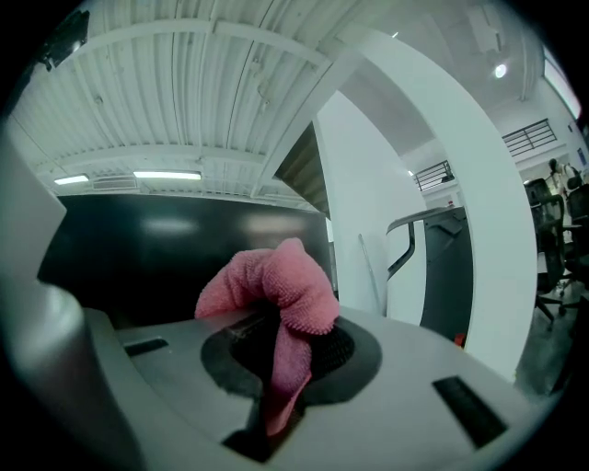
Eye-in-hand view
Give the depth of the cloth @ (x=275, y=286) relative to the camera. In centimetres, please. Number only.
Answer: 7.0
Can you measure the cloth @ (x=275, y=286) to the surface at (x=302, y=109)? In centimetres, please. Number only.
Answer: 179.3
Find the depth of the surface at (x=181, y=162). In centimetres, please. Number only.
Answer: 198.9
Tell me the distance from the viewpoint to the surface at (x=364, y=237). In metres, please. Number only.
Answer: 1.185
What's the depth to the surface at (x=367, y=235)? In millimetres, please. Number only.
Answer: 1213
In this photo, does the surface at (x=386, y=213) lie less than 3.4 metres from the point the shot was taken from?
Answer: yes
